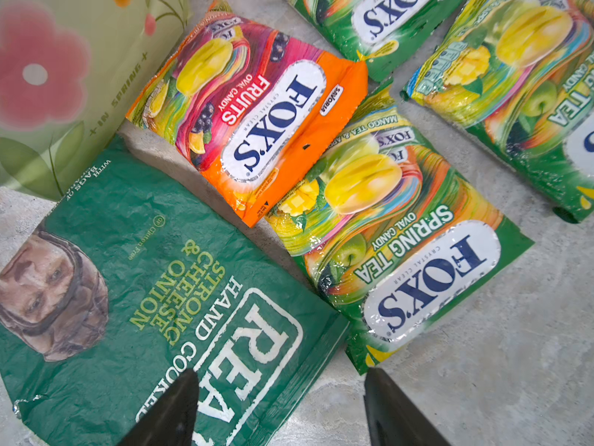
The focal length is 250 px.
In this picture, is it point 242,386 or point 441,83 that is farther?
point 441,83

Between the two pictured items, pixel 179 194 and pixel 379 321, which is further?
pixel 179 194

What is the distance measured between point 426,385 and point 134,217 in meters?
0.241

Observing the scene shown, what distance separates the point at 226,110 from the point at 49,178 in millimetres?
150

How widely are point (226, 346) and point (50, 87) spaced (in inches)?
8.18

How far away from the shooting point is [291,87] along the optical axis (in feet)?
0.623

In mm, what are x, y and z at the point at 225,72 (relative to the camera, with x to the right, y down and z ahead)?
(-56, -106, 194)

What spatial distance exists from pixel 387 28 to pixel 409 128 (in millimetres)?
93

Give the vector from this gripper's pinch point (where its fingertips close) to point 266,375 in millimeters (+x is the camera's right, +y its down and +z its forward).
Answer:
(-14, 42, 74)

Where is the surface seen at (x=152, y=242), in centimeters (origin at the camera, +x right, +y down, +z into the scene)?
(-11.1, 1.4, 18.3)

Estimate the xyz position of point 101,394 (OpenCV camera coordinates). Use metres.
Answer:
(-0.142, 0.116, 0.165)

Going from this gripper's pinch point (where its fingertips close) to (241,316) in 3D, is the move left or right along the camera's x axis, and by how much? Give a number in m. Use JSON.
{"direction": "left", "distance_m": 0.034}

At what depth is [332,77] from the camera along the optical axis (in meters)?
0.188

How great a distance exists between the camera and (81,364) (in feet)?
0.538

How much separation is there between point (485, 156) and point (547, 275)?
0.091 metres

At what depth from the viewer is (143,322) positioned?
175 millimetres

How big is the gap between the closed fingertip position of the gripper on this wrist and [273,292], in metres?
0.087

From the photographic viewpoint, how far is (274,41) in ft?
0.652

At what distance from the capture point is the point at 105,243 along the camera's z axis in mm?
178

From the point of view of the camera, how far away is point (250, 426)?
15.7cm

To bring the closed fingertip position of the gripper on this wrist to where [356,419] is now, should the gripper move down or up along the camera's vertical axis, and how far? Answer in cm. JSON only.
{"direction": "down", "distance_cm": 7.3}

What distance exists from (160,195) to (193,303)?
0.267ft

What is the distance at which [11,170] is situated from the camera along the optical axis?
0.556 ft

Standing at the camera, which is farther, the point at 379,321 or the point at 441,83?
the point at 441,83

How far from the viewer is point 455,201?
172mm
